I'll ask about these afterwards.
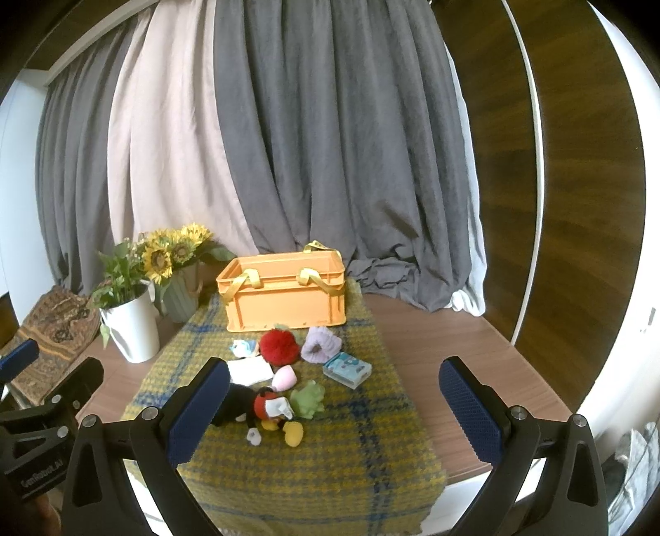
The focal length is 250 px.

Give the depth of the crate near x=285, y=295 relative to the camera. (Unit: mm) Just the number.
562
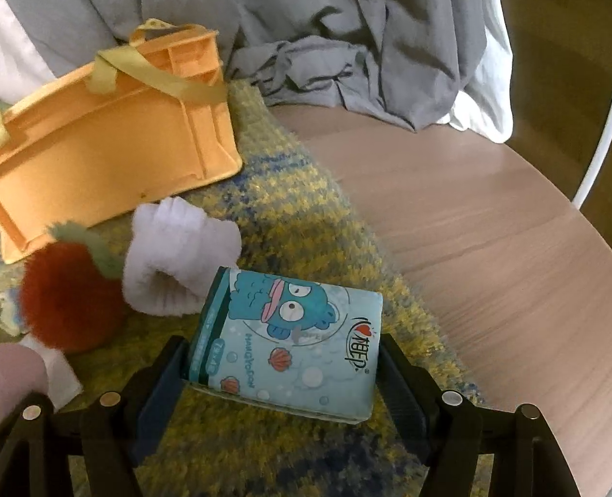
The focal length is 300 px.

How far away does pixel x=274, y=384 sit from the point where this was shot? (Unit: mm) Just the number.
93
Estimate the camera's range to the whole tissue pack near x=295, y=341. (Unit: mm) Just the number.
103
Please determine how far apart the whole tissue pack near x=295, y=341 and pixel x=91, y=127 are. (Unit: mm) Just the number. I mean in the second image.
226
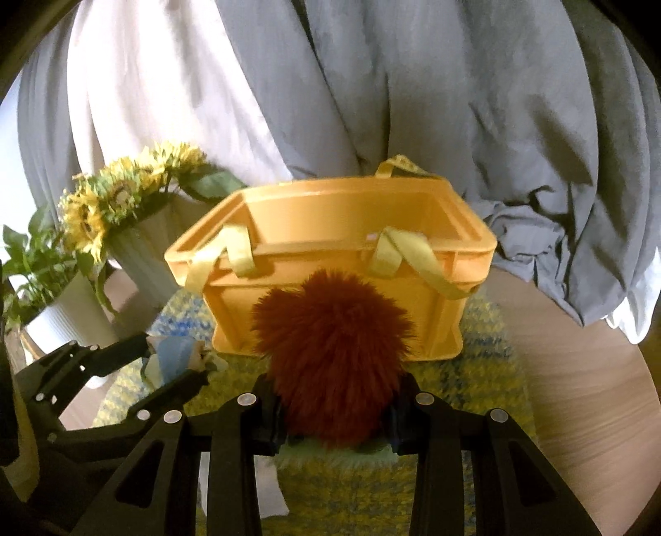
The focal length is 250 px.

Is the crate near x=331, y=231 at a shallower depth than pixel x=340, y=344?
no
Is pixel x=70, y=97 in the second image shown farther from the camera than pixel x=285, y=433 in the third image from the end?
no
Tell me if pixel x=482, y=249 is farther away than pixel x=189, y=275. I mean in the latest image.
no
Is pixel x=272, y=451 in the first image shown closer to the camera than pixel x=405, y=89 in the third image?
no
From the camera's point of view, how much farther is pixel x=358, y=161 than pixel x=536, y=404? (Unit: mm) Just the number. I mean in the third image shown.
172
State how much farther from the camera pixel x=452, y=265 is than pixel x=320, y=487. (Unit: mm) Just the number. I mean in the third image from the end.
372
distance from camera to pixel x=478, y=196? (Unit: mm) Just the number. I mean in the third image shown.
383
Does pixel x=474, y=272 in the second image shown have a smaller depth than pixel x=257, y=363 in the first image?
yes
